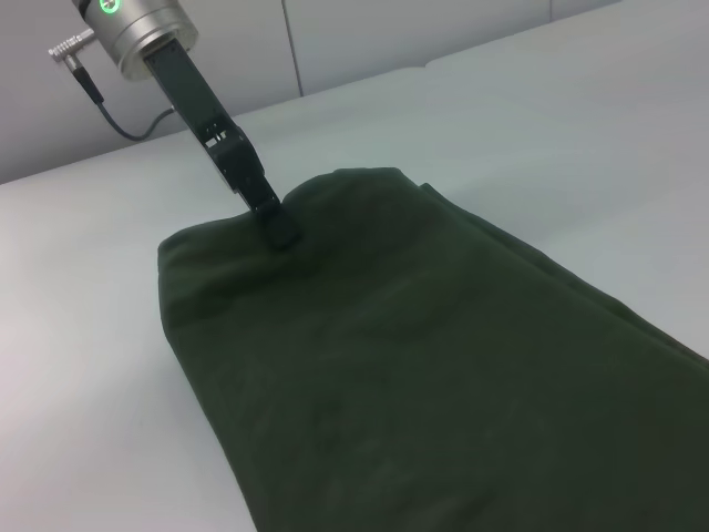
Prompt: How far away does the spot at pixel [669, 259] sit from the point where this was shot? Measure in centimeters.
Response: 42.7 centimeters

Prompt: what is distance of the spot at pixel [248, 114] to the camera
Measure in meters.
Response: 0.808 meters

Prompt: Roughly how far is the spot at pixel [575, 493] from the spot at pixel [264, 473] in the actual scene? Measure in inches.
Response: 5.7 inches

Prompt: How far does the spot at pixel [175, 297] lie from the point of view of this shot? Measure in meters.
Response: 0.472 meters

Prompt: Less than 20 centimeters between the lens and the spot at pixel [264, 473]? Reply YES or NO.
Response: NO

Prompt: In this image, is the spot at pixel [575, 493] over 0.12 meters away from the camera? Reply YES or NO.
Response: YES

